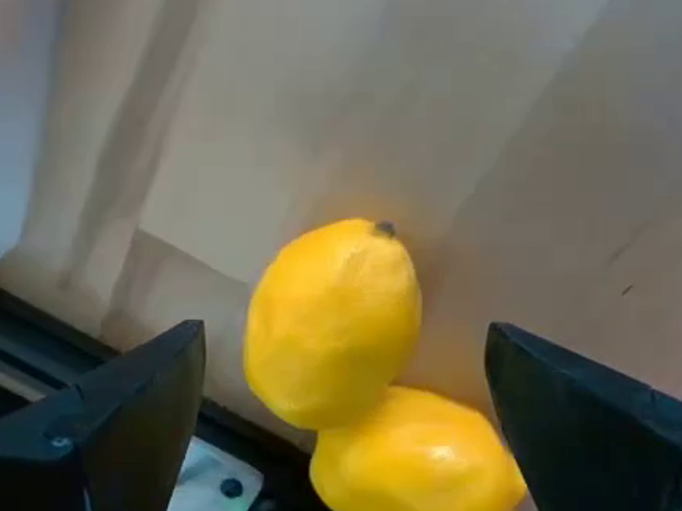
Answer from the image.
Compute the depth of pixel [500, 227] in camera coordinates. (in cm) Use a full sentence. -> Seen from the camera, pixel [500, 227] lies at a depth of 16.5cm.
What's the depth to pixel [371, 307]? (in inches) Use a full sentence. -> The estimated depth of pixel [371, 307] from the camera is 5.6in.
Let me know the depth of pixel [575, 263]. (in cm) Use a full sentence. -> Measured from the camera, pixel [575, 263] is 16.7cm away.
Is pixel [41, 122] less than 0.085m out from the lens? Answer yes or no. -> no
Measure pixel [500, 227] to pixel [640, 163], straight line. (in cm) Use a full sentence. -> The distance of pixel [500, 227] from pixel [640, 163] is about 4.1cm.
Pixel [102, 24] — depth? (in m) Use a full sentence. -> The camera sees pixel [102, 24] at a depth of 0.153m.
